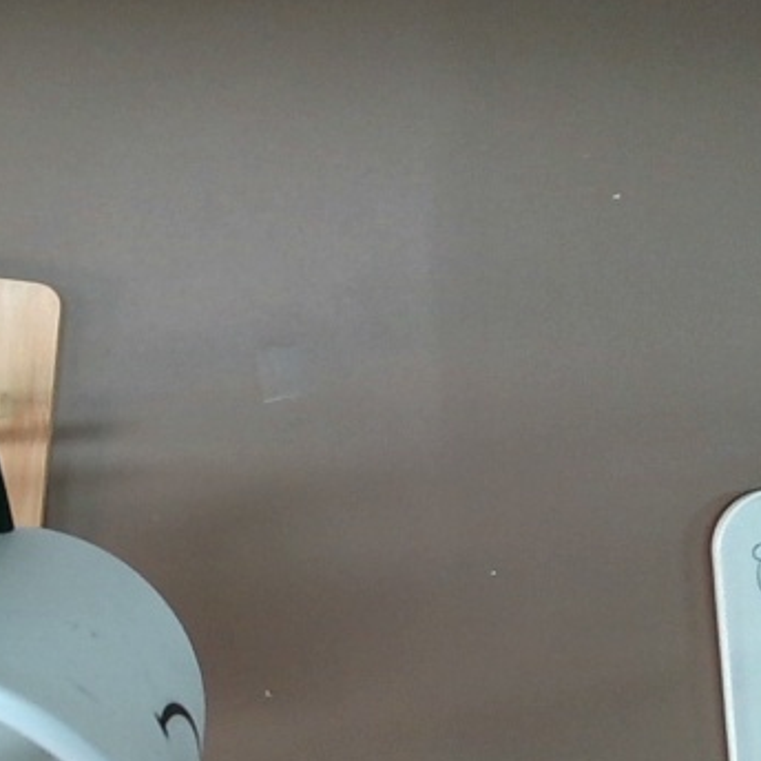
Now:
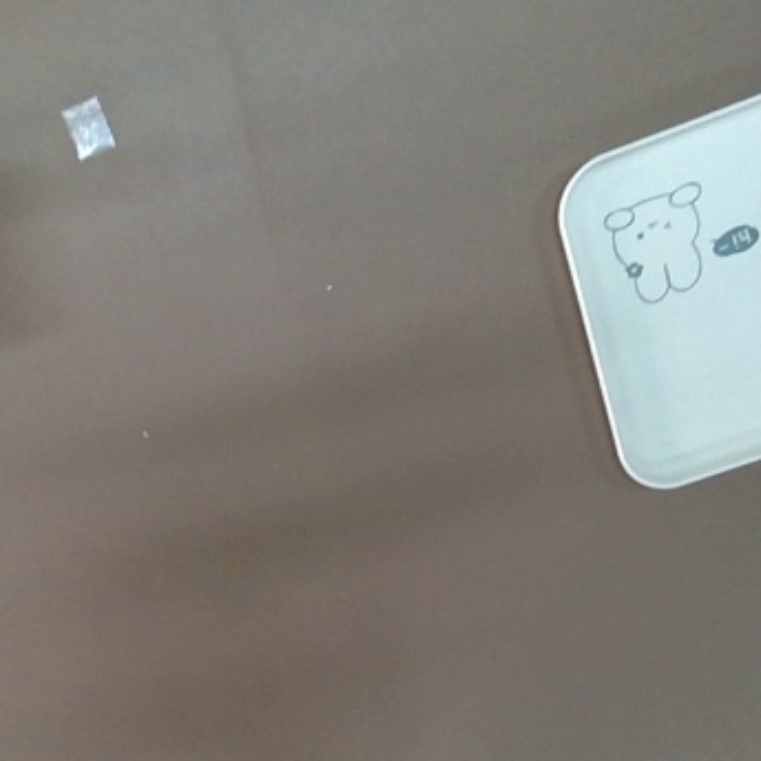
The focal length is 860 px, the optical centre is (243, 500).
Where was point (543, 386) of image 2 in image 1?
[673, 699]
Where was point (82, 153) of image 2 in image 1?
[267, 396]
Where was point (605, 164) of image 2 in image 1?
out of view
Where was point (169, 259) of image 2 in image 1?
[331, 516]
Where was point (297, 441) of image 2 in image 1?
[422, 719]
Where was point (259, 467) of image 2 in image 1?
[378, 741]
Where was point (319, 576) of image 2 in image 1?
out of view
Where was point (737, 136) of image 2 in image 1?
out of view
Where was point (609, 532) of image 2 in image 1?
out of view
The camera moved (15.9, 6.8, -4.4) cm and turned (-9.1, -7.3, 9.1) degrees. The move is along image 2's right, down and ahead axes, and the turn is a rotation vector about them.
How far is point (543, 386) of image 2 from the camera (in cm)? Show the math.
In image 1: (673, 699)
Lens distortion: small
Corrected for the turn = (673, 699) rotated by (9.1, 7.3, -9.1) degrees = (828, 486)
Shift in x = 828 - 543 = 285 px
Pixels from centre = 828 - 243 = 585 px
Depth = (focal length * move right - pixels from centre * move ahead) / shift = (860 * 15.9 - 585 * (-4.4)) / 285 = (13674 - (-2574)) / 285 = 16248 / 285 = 57.0 cm
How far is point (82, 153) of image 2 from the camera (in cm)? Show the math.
In image 1: (267, 396)
Lens distortion: small
Corrected for the turn = (267, 396) rotated by (9.1, 7.3, -9.1) degrees = (351, 240)
Shift in x = 351 - 82 = 269 px
Pixels from centre = 351 - 243 = 108 px
Depth = (focal length * move right - pixels from centre * move ahead) / shift = (860 * 15.9 - 108 * (-4.4)) / 269 = (13674 - (-475.2)) / 269 = 14149.2 / 269 = 52.6 cm
